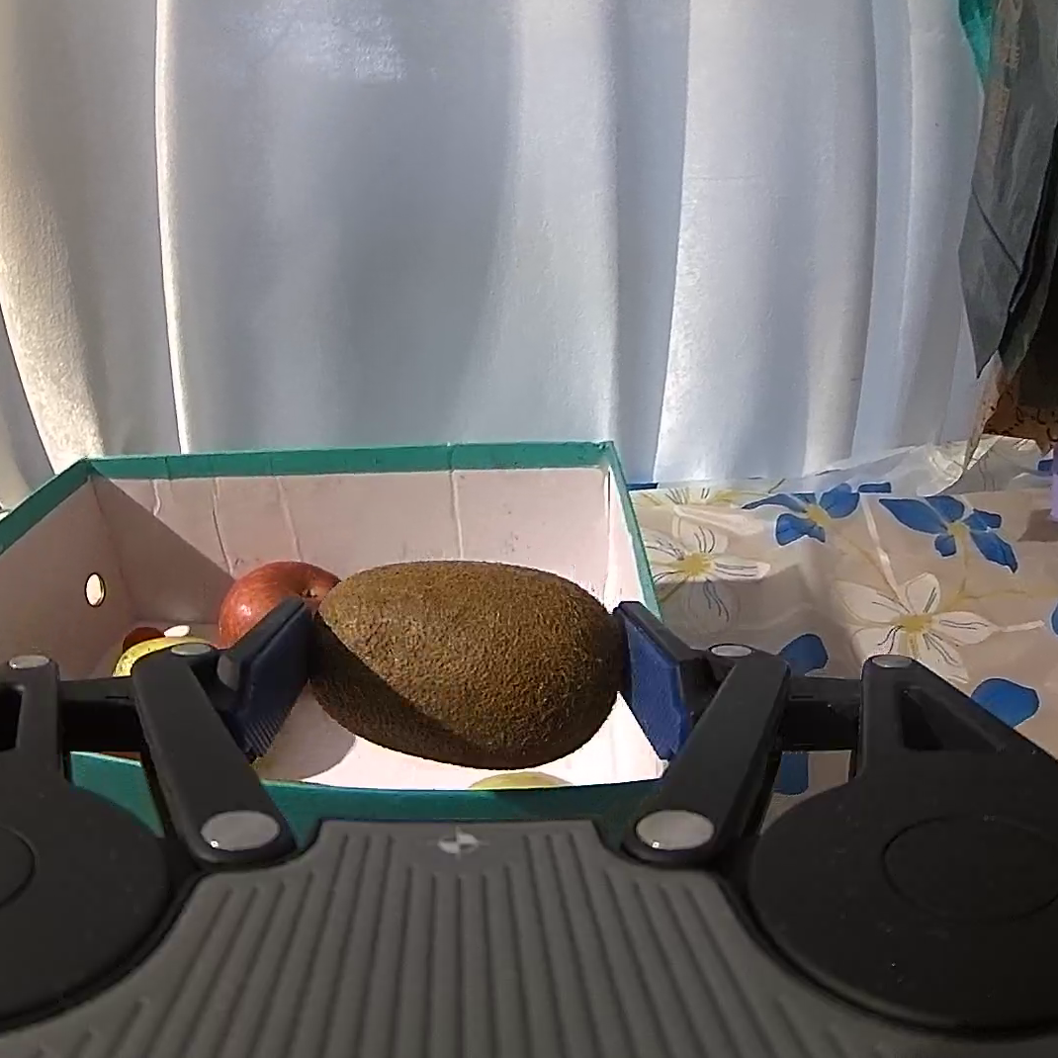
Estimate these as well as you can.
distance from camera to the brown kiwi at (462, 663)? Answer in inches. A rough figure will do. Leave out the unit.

5

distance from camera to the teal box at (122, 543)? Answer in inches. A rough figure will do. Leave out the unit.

15

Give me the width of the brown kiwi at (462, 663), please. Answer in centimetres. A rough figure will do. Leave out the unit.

4

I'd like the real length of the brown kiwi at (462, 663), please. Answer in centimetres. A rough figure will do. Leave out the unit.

5

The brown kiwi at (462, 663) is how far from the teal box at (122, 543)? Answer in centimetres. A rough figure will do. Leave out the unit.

33

